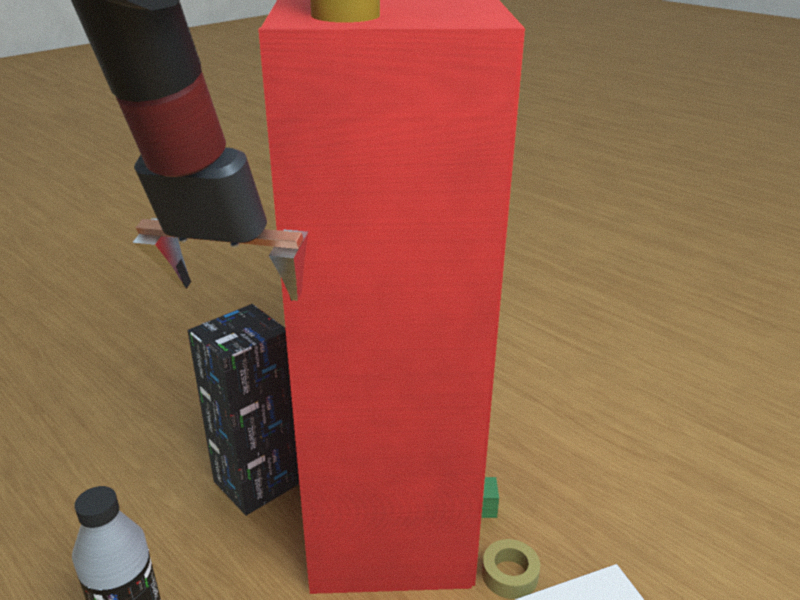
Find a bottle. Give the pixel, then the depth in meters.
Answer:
(111, 551), 0.561 meters

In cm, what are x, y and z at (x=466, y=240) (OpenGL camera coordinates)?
(4.5, 4.0, -49.9)

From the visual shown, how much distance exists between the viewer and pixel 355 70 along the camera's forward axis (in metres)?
0.437

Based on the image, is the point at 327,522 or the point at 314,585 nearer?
the point at 327,522

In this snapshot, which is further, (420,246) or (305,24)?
(420,246)

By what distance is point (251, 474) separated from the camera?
743 millimetres

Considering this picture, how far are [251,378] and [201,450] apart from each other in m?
0.205

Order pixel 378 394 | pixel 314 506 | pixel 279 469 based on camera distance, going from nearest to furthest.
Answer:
1. pixel 378 394
2. pixel 314 506
3. pixel 279 469

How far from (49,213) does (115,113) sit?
629 mm

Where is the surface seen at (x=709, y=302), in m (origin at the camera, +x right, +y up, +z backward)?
(0.476, -0.004, -1.132)

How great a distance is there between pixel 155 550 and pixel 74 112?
154.5cm

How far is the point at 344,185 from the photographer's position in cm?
47.5

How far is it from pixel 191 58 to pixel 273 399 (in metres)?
0.426

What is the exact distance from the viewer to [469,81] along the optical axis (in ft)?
1.456

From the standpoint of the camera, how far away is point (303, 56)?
1.417ft

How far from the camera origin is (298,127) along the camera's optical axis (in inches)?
17.87

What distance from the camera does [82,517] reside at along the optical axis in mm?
547

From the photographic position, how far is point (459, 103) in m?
0.450
